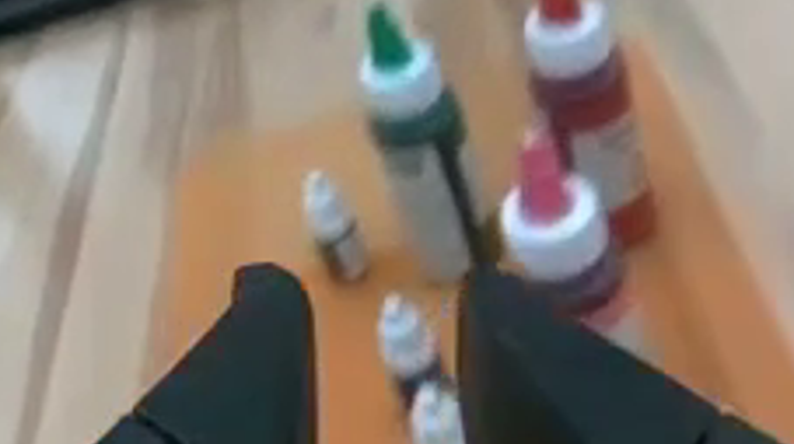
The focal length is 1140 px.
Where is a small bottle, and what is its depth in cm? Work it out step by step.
Location: (330, 218)
Edge pixels: (311, 172), (356, 282)
Size in the image = sqrt((356 - 311)**2 + (282 - 172)**2) = 119 px
True size ~ 5.0 cm
Distance = focal length * true size / size in the image = 1140 * 5.0 / 119 = 47.9 cm
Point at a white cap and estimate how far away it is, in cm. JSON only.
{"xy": [407, 340], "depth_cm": 38.1}
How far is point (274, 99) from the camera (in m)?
0.600
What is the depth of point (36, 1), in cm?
76.9
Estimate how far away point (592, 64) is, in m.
0.383
